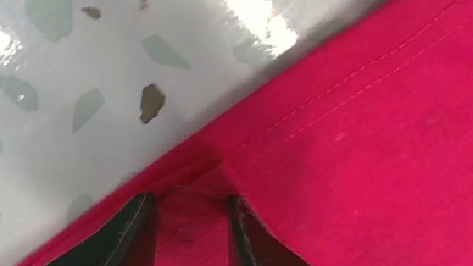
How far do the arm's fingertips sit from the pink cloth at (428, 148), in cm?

8.2 centimeters

